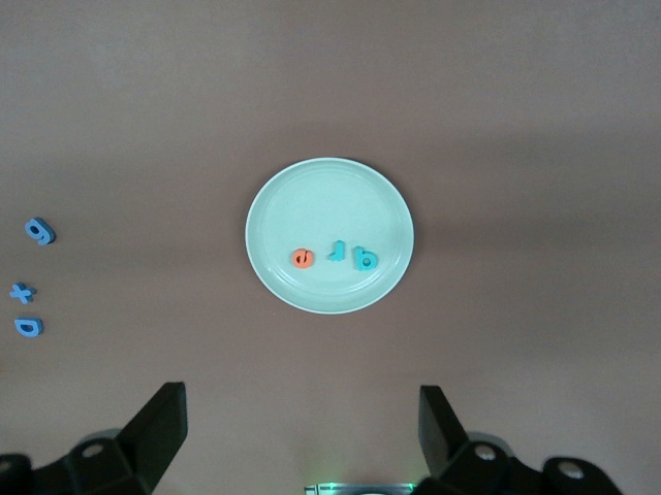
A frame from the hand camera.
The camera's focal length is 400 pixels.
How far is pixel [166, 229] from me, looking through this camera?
It's roughly 0.500 m from the lens.
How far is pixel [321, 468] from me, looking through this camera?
It's roughly 0.660 m from the lens.
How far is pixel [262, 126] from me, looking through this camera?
It's roughly 0.446 m from the lens.
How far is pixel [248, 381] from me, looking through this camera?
It's roughly 0.592 m from the lens.
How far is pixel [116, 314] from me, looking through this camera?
It's roughly 0.554 m from the lens.
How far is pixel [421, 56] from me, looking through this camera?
It's roughly 0.411 m from the lens.
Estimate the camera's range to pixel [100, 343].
Estimated at 0.575 m.
